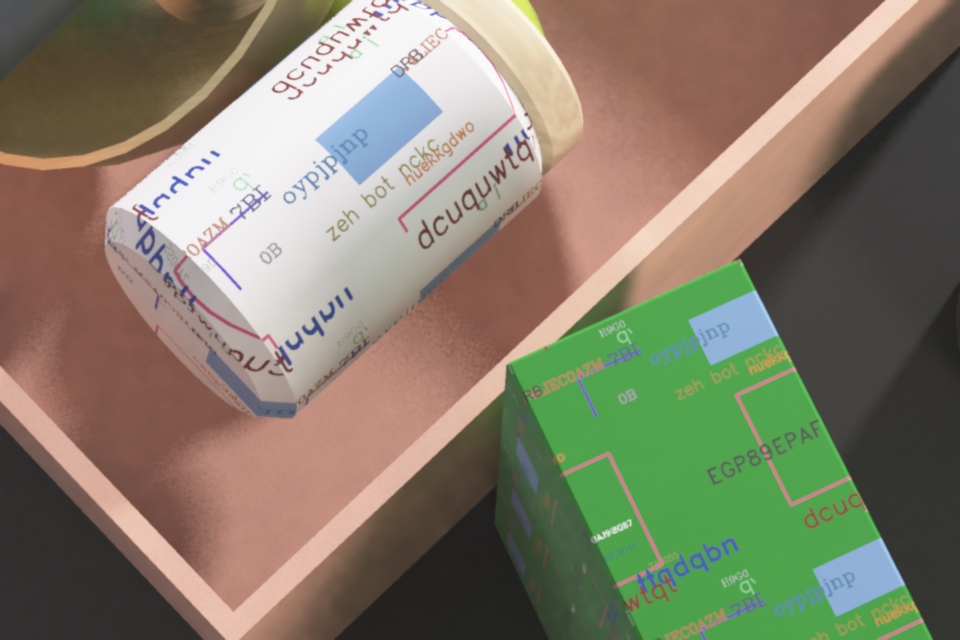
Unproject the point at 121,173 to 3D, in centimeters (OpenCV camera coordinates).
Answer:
(-10.6, -4.3, 82.4)

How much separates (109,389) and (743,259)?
190 millimetres

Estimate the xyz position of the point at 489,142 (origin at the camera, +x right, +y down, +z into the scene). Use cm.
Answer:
(0.2, -4.4, 69.1)

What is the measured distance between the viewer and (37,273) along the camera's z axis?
0.816m

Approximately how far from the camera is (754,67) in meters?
0.834

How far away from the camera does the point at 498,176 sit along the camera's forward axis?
696 mm

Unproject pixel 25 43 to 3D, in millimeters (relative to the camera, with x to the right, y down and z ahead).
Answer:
(-128, -78, 781)

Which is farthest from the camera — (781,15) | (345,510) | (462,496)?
(781,15)

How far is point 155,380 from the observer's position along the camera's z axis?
2.652ft

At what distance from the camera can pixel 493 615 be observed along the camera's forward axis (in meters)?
0.795

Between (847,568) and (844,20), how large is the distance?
11.01 inches

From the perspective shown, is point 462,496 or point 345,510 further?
point 462,496

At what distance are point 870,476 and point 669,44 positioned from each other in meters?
0.143

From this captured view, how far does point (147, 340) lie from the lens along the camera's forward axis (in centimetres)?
81.1

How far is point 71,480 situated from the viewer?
702 millimetres

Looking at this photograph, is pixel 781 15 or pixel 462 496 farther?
pixel 781 15

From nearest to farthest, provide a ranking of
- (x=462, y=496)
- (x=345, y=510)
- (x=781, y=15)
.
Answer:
(x=345, y=510) < (x=462, y=496) < (x=781, y=15)

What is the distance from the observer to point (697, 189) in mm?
702

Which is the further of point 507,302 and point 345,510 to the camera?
point 507,302

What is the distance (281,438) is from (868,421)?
0.561ft

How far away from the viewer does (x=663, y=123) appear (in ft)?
2.722

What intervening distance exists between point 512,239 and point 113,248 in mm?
163
